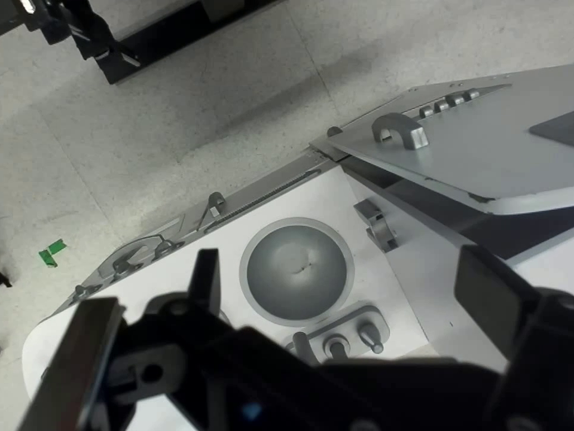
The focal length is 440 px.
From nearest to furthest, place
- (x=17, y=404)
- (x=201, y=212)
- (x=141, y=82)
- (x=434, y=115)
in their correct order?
(x=434, y=115) < (x=201, y=212) < (x=141, y=82) < (x=17, y=404)

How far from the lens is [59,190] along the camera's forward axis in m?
1.043

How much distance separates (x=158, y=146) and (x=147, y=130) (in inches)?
1.76

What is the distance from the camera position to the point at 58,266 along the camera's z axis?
1.084 metres

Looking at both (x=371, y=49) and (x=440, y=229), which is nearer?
(x=440, y=229)

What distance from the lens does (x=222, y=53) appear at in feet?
3.321

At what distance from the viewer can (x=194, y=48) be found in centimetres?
100.4

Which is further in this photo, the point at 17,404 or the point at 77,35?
the point at 17,404

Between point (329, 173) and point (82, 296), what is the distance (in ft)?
1.388

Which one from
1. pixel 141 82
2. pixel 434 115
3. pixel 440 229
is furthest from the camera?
pixel 141 82

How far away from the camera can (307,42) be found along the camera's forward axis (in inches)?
40.24

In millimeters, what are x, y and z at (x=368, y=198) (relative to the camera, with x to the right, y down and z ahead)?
(101, -21, 560)

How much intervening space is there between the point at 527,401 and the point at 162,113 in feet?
3.429

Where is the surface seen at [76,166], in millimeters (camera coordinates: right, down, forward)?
(-507, -119, 1034)

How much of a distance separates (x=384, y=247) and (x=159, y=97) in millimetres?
714

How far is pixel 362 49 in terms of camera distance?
1.034 m

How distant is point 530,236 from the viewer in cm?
26.7

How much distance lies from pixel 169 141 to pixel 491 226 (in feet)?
2.869

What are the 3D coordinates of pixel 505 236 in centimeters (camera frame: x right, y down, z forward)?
(13.4, 1.3, 27.8)

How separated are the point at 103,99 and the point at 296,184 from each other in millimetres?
610

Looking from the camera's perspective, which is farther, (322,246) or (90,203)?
(90,203)

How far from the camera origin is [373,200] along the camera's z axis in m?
0.525

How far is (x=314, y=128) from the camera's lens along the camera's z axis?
3.502 feet
